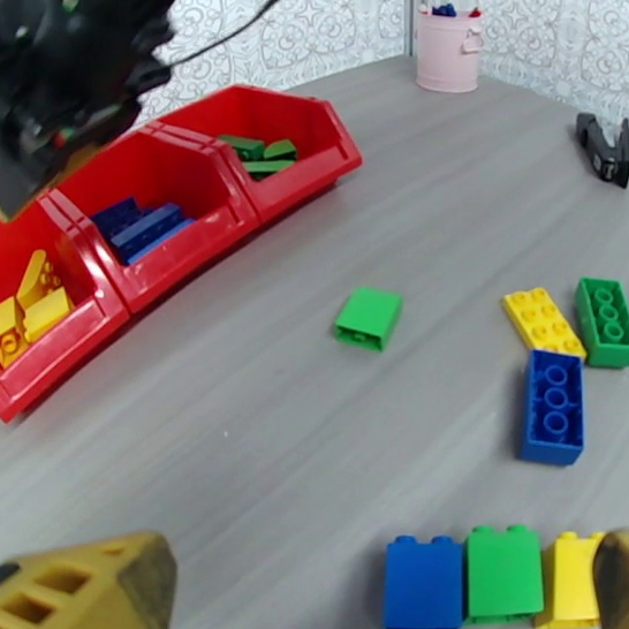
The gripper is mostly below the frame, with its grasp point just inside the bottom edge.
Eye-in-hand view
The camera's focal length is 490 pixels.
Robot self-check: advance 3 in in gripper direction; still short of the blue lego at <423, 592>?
No.

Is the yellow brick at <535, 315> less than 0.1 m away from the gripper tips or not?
No.

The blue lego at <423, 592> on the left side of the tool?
No.

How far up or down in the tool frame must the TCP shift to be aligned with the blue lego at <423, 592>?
Down by 3.5 in.

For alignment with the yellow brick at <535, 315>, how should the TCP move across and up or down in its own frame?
Right by 4.1 in / down by 1.7 in.

